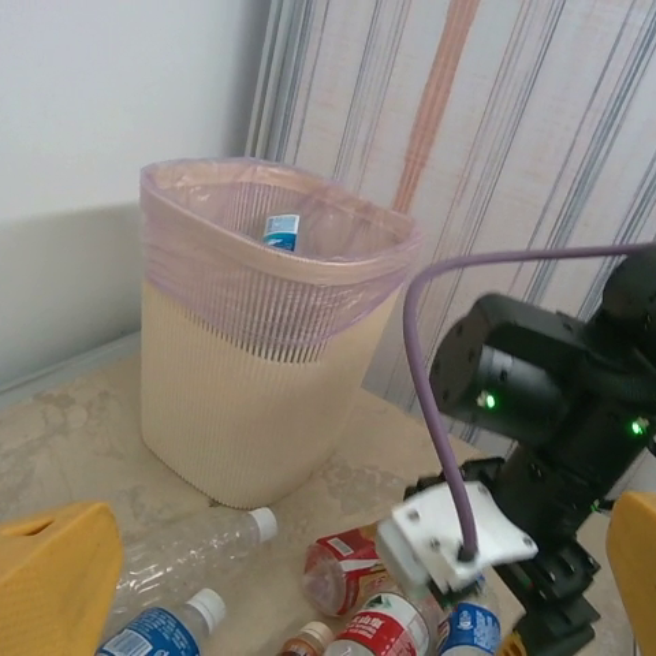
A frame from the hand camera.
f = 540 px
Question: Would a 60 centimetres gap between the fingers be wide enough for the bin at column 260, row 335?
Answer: yes

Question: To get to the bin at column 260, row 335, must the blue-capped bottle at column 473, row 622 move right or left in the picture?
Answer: left

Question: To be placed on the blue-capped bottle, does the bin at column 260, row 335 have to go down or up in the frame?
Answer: down

